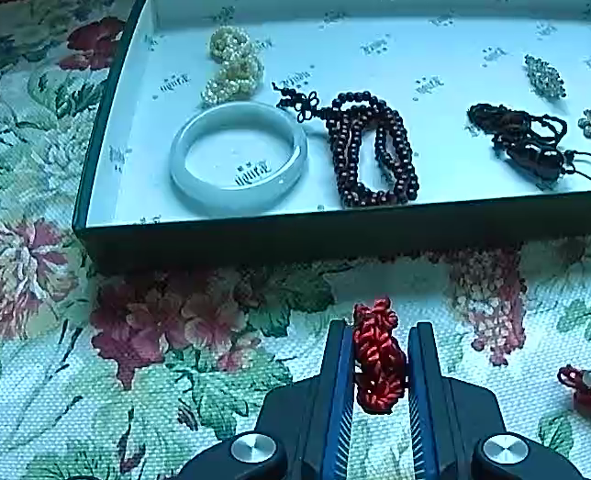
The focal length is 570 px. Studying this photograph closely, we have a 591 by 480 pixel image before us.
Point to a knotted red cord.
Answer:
(379, 358)

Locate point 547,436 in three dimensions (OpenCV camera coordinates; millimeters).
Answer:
(94, 77, 193)

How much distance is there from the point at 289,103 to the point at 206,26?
0.360 feet

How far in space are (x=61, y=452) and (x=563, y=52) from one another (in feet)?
1.208

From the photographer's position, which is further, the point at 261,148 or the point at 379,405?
the point at 261,148

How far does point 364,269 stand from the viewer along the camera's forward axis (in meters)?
0.244

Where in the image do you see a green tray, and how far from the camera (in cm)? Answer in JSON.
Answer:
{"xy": [408, 236], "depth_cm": 23.5}

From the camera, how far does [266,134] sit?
11.56 inches

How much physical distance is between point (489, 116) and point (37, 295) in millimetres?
247

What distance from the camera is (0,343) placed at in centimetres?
22.8

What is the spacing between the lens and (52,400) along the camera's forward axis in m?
0.212

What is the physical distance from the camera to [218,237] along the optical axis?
22.6 cm

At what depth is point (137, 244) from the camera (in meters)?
0.227

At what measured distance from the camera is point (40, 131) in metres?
0.308

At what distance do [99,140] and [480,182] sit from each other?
18.7cm

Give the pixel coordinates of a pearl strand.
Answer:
(235, 62)

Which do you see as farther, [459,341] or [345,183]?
[345,183]

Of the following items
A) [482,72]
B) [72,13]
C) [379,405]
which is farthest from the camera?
[72,13]

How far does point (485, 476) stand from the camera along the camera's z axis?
0.228ft

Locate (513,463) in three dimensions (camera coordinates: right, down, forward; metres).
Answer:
(0.028, 0.031, 0.068)

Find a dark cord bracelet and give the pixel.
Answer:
(523,141)

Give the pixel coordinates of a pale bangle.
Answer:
(237, 169)

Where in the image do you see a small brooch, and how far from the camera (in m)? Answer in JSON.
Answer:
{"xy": [545, 74], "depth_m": 0.305}
